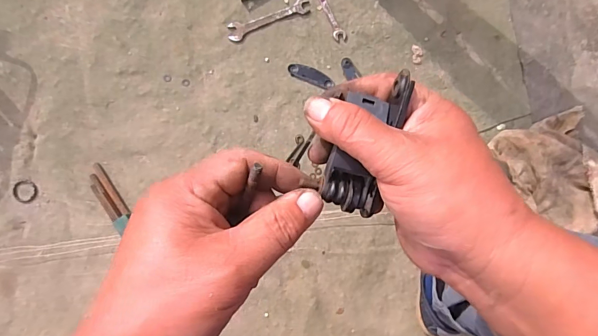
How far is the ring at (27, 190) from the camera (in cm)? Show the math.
Edge pixels: (11, 191), (39, 191)
Actual size ≈ 4.4 cm
Size in pixels = 39 − 11 = 28 px
Focal length ≈ 390 px
Distance = focal length × actual size ÷ size in pixels = 390 × 4.4 ÷ 28 = 61.3 cm
